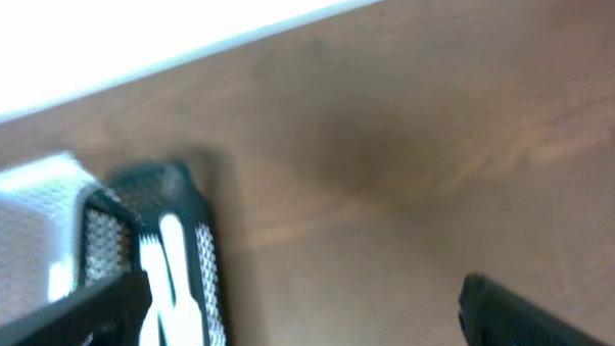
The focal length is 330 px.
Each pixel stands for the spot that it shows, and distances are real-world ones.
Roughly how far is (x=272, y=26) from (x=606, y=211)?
507 millimetres

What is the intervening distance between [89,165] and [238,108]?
0.762 feet

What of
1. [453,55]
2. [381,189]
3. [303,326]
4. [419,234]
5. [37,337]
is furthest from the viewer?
[453,55]

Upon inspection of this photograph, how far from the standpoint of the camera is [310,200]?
0.408 m

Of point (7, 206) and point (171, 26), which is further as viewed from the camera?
point (171, 26)

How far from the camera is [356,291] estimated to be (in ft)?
1.173

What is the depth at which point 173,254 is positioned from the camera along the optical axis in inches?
15.35

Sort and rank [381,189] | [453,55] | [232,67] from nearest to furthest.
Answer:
[381,189], [453,55], [232,67]

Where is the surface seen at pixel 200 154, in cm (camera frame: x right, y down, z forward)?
(-14.8, -2.5, 45.7)

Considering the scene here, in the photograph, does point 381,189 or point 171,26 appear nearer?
point 381,189

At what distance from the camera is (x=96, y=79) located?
0.531 m

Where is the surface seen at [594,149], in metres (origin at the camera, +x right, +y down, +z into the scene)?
(0.333, -0.027, 0.386)

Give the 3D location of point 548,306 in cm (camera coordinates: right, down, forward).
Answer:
(23.8, 13.2, 32.7)

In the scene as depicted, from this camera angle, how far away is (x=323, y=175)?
42.0 centimetres

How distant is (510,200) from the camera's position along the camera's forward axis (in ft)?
1.231

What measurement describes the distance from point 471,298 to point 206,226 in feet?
1.148

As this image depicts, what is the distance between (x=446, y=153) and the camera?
1.342 feet

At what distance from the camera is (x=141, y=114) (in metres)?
0.501

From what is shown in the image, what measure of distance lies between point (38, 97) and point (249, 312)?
0.484m

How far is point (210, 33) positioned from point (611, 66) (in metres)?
0.558

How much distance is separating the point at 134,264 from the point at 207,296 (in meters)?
0.107

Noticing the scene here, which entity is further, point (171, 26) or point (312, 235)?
point (171, 26)

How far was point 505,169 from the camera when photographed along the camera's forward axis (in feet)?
1.281
